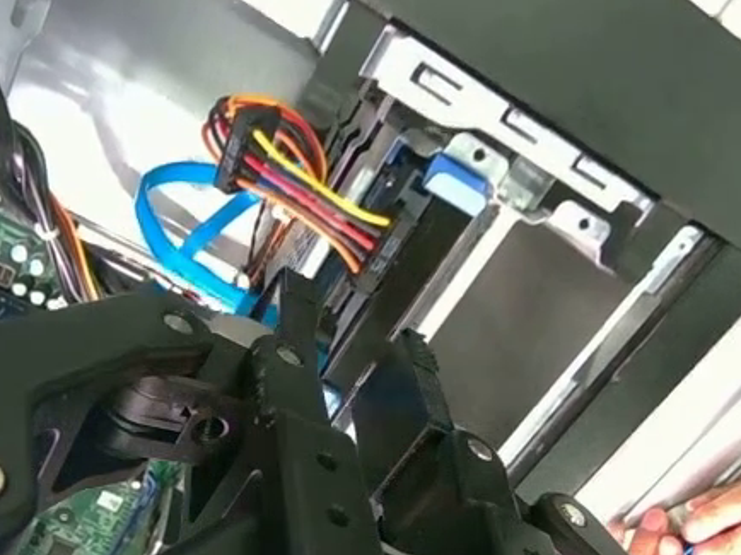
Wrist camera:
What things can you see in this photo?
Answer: I can see a black gripper, a metal computer case, colourful wires, a flat blue cable, green circuit boards and part of a person's hand.
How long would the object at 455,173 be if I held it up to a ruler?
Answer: 2 cm, roughly.
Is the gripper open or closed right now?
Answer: It is open.
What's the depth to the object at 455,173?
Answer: About 17 cm.
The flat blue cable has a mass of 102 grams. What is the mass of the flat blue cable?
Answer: The flat blue cable has a mass of 102 grams.
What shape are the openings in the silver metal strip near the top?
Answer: They are narrow, elongated slots.
